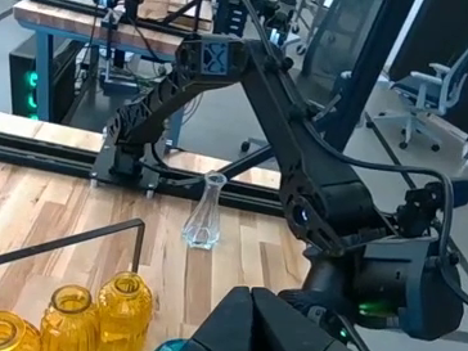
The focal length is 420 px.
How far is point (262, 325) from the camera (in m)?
0.084
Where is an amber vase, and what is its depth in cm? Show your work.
Location: (72, 315)
Edges: (41, 333), (97, 335)
Size in pixels = √((97 − 41)² + (335 − 333)²) = 56 px
Real size ≈ 5.1 cm
Distance = focal length × real size / size in pixels = 420 × 5.1 / 56 = 38.2 cm
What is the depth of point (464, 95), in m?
3.750
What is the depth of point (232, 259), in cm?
72.4
